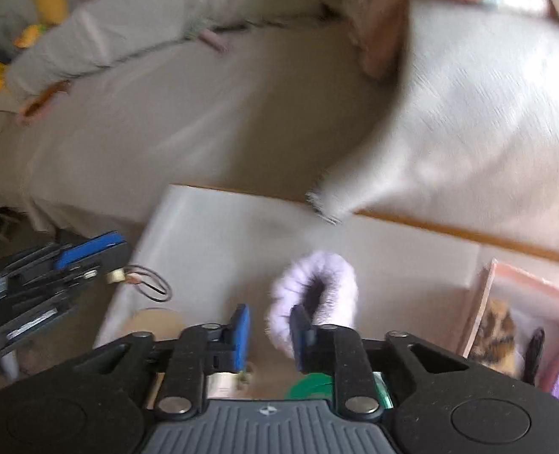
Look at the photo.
### From this vantage point, how far off is point column 306, row 4? Use millimeters. Answer in JSON.
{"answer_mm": 606}

### What distance is point column 460, row 215 from the camera at? Use millimeters. Answer in JSON.
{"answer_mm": 213}

### How far is point column 251, row 175 from where the picture was taken? Use millimeters. Answer in JSON.
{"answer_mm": 431}

### the depth at point column 285, row 387? Use millimeters. Answer in JSON.
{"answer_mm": 227}

### How distant is point column 460, row 215 from point column 251, row 175? Use millimeters. Answer in JSON.
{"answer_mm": 287}

